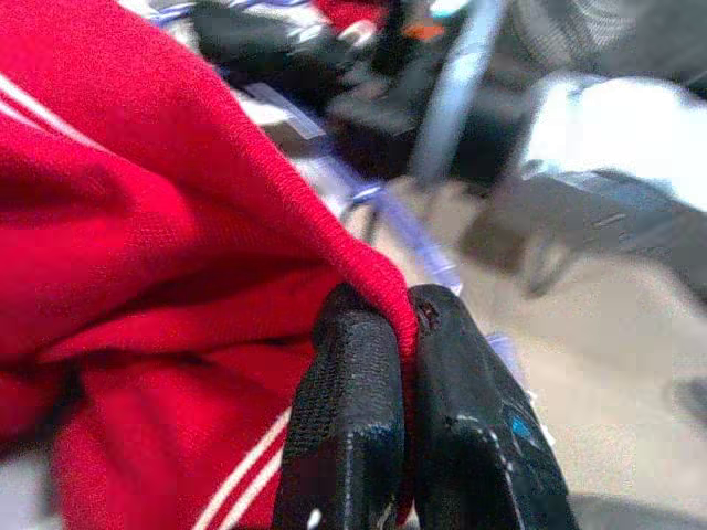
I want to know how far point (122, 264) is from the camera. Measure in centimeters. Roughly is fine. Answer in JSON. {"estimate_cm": 11}
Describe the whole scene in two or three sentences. Two black gripper fingers are pinching the edge of a red fabric with pairs of thin white stripes. Behind it is a blurry, cluttered background with dark objects, a pale floor and something white on the right.
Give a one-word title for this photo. Gripped
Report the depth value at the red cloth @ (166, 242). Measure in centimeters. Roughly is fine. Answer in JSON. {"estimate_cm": 10}
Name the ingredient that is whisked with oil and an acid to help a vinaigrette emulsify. Mustard
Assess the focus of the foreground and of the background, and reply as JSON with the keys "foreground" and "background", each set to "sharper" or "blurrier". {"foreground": "sharper", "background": "blurrier"}
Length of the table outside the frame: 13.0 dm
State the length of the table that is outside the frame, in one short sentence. The table outside the frame is 13.0 dm long.
